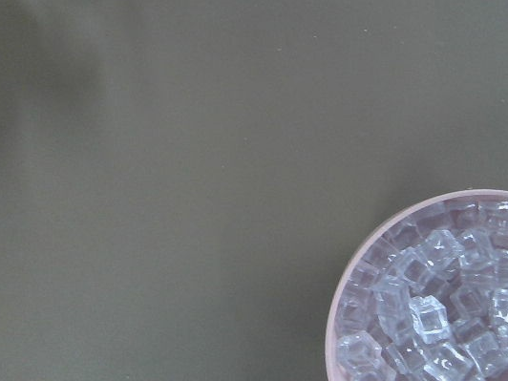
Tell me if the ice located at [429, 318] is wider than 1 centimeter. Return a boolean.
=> true
